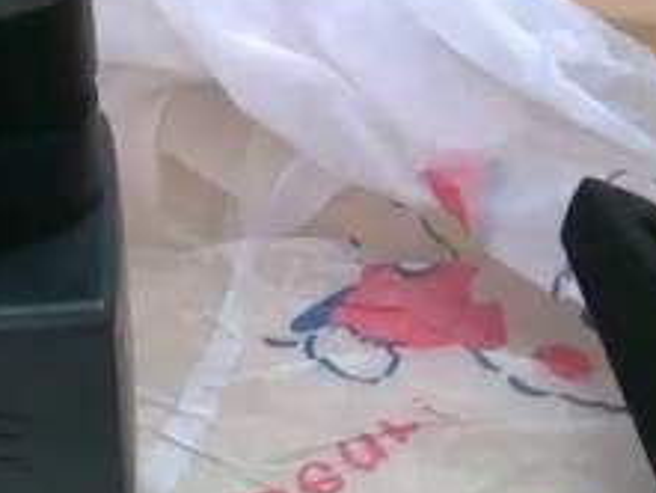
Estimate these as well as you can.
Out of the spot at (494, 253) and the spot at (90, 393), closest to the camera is the spot at (90, 393).
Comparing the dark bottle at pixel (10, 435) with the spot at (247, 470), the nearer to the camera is the dark bottle at pixel (10, 435).
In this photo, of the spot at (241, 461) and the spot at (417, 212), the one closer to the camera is the spot at (241, 461).
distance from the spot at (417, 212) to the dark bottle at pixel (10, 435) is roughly 18.8 cm
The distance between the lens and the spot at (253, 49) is 27.2 cm.
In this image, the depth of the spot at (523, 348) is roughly 26.9 cm.
